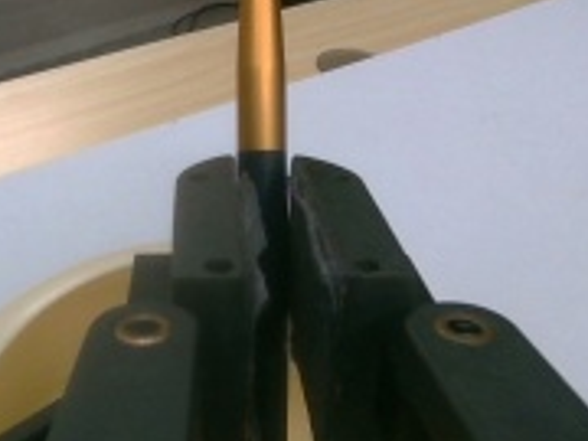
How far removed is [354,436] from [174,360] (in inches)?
1.14

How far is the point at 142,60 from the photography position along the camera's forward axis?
1.347 feet

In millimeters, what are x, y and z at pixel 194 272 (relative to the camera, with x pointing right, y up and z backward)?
(-11, -6, -77)

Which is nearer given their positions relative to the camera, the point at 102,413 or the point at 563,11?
the point at 102,413

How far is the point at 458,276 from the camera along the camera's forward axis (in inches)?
11.29

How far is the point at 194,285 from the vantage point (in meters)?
0.076

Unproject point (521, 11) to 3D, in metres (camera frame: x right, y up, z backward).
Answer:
(0.153, 0.144, -0.500)

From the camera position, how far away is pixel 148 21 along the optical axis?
70.47 inches

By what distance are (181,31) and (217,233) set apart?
1.826m

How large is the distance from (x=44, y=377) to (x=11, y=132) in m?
0.252

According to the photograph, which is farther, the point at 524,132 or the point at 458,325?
the point at 524,132

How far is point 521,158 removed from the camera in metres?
0.359

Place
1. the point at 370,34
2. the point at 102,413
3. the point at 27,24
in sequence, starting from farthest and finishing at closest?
the point at 27,24, the point at 370,34, the point at 102,413

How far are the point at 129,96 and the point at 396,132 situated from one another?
14.3cm

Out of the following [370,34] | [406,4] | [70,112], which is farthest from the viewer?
[406,4]

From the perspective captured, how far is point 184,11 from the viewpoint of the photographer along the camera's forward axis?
1888 mm

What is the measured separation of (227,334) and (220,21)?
74.55 inches

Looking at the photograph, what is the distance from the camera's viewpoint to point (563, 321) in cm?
27.8

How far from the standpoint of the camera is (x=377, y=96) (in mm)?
383

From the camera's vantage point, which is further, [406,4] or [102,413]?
[406,4]

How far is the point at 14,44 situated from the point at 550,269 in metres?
1.512

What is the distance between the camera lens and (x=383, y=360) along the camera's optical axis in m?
0.083

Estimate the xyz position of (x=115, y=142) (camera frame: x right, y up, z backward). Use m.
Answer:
(-0.081, 0.035, -0.312)
